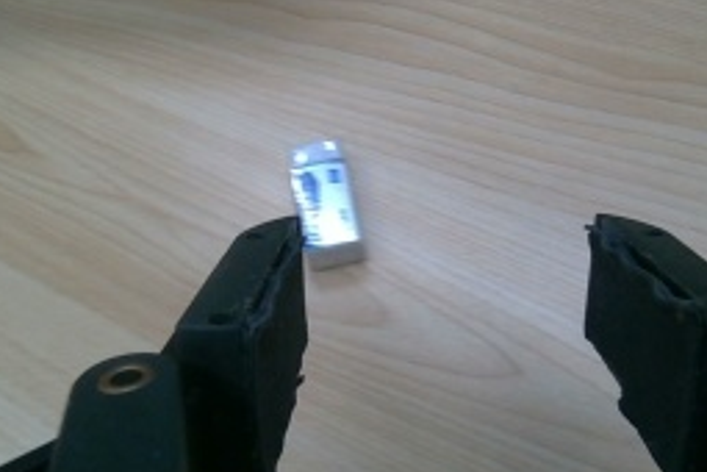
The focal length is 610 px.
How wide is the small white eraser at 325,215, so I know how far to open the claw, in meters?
0.017 m
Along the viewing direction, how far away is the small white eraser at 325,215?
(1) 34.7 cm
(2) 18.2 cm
2
